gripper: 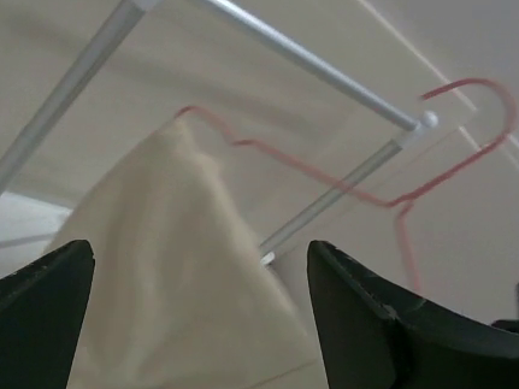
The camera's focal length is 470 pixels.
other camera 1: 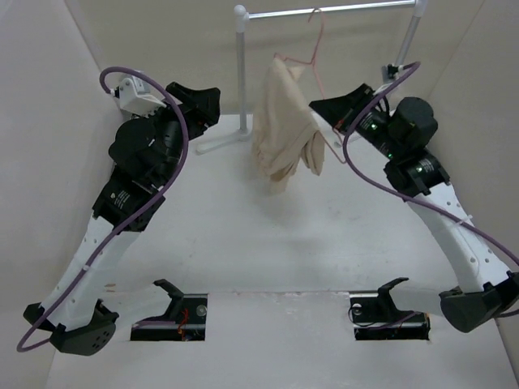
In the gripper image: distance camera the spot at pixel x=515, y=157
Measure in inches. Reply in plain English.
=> I'd estimate 33.4 inches.
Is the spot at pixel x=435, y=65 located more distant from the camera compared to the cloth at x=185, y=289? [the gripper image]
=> Yes.
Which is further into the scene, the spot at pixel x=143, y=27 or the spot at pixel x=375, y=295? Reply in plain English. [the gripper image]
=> The spot at pixel x=143, y=27.
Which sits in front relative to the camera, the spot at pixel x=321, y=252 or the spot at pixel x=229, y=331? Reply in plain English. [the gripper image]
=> The spot at pixel x=321, y=252 is closer to the camera.
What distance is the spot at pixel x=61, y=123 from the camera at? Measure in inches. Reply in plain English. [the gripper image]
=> It's 25.8 inches away.
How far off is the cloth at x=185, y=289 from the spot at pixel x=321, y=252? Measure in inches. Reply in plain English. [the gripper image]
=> Looks like 11.3 inches.
